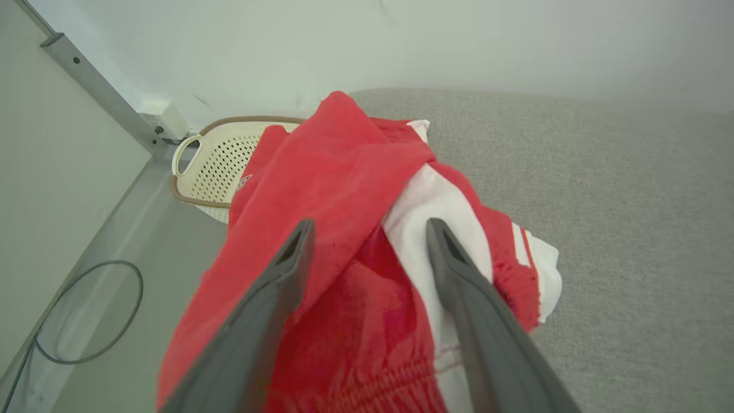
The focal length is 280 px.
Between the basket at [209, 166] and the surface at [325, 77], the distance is 33.9 cm.
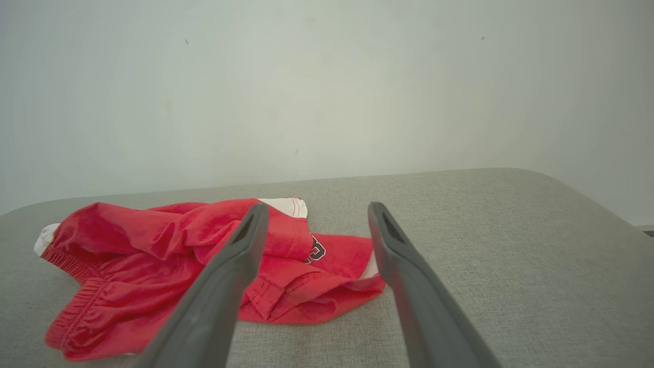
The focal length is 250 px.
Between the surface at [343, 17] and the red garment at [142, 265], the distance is 47.1 cm.
